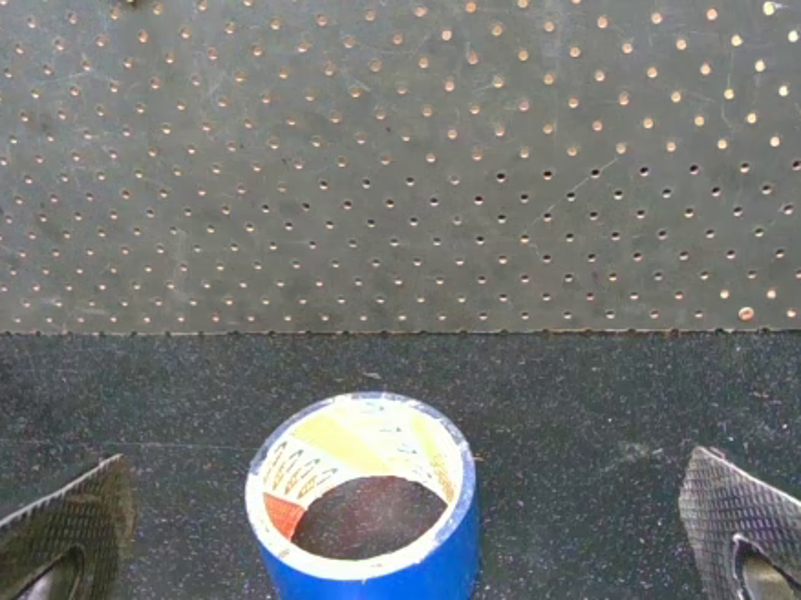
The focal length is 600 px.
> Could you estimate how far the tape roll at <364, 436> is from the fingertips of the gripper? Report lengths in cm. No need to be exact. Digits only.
18
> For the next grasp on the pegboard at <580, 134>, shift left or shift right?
right
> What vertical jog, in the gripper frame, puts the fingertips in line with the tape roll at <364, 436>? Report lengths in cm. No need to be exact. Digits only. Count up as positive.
-12
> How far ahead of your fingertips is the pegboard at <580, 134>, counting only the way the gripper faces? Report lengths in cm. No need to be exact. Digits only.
25
